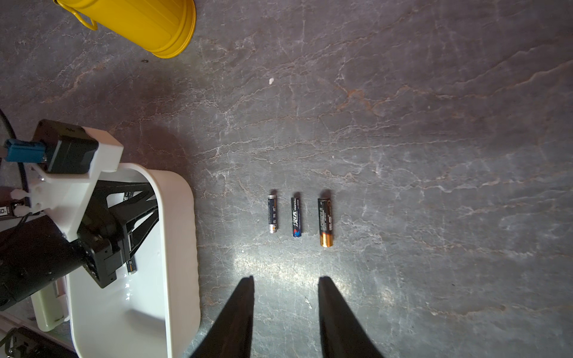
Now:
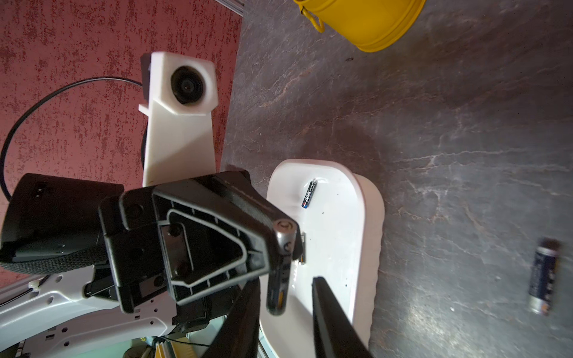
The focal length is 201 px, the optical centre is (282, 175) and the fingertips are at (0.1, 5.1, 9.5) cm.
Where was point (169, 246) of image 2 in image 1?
out of view
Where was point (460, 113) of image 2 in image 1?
[227, 115]
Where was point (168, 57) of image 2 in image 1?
out of view
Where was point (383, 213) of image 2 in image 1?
[192, 199]
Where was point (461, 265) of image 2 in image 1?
[242, 220]
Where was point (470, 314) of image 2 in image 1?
[250, 249]
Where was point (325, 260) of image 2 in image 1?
[155, 258]
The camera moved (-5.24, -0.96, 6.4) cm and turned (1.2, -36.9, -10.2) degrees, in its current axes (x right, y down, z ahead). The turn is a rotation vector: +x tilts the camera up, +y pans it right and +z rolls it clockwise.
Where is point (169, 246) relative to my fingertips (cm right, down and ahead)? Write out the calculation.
Same point in image 1: out of view, so can't triangulate
Estimated depth ≈ 11.3 cm
Right of the camera ≈ -6.4 cm
Down from the camera ≈ 3.7 cm
Offset = (right, down, depth) - fingertips = (-6.4, 3.7, 11.3) - (0.1, 5.1, 9.5) = (-6.5, -1.4, 1.8) cm
Would closing now pinch that exact spot? no
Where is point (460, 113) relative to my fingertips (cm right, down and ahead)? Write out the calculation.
Same point in image 1: (227, 115)
Lens distortion: small
With the camera's turn undone = (227, 115) rotated by (-1.2, 36.9, 10.2) degrees = (373, 120)
Disparity in x = 373 - 460 = -87 px
Pixels from centre = 373 - 282 = 91 px
Depth = (focal length × move right - pixels from centre × move ahead) / disparity = (201 × (-5.24) - 91 × 6.4) / (-87) = (-1053.24 - 582.4) / (-87) = -1635.64 / (-87) = 18.8 cm
Right of the camera ≈ 16.7 cm
Down from the camera ≈ -5.4 cm
Offset = (right, down, depth) - fingertips = (16.7, -5.4, 18.8) - (0.1, 5.1, 9.5) = (16.6, -10.5, 9.3) cm
Would closing now pinch that exact spot? no
